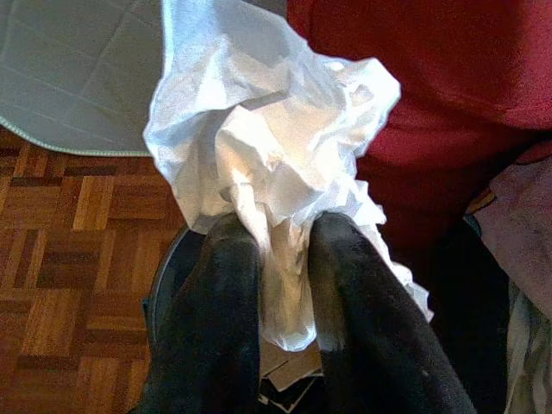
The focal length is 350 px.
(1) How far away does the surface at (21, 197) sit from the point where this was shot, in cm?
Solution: ~75.6 cm
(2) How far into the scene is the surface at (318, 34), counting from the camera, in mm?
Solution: ~249 mm
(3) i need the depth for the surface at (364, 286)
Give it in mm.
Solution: ~64 mm
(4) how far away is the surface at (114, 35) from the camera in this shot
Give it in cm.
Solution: ~45.9 cm
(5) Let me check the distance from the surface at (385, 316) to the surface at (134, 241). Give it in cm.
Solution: ~71.2 cm
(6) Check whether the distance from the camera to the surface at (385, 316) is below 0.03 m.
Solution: No
